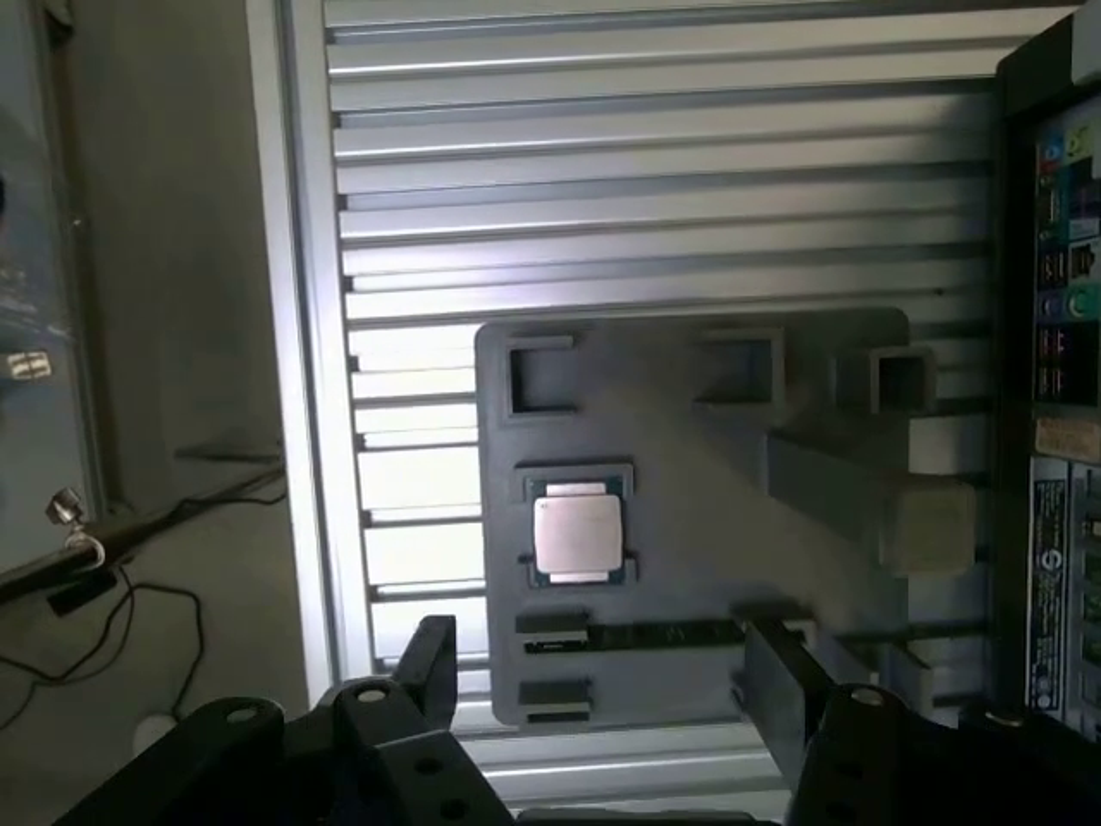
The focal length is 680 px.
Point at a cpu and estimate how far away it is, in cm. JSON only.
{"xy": [578, 529], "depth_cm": 32.0}
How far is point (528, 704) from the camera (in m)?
0.32
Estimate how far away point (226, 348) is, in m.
1.15
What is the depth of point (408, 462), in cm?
33.8
